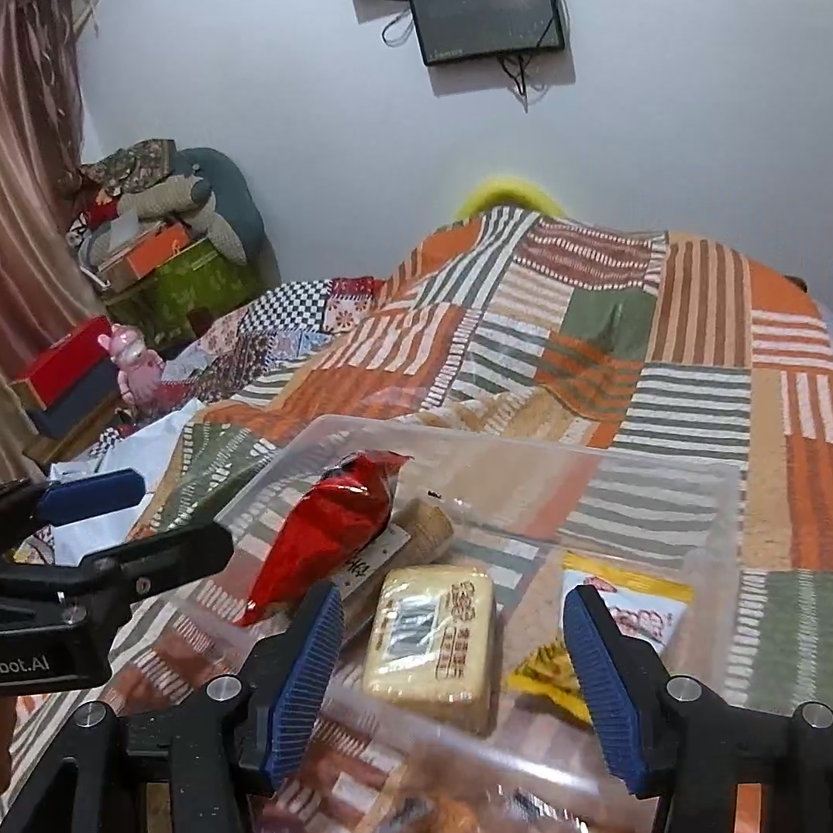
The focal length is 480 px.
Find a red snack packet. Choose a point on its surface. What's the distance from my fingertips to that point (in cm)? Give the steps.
Where the fingertips would meet: pixel (454, 612), depth ~ 12.9 cm
Red snack packet: pixel (341, 513), depth ~ 21.3 cm
Forward = object depth - fingertip depth = 21.3 - 12.9 = 8.4 cm
Right of the fingertips ~ -5.0 cm
Down from the fingertips ~ -2.2 cm
Straight-line distance = sqrt(forward**2 + right**2 + down**2) = sqrt(8.4**2 + (-5.0)**2 + (-2.2)**2) = 10.0 cm
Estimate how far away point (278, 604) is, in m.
0.210
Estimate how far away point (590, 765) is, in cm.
17.2
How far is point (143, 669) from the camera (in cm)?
25.3
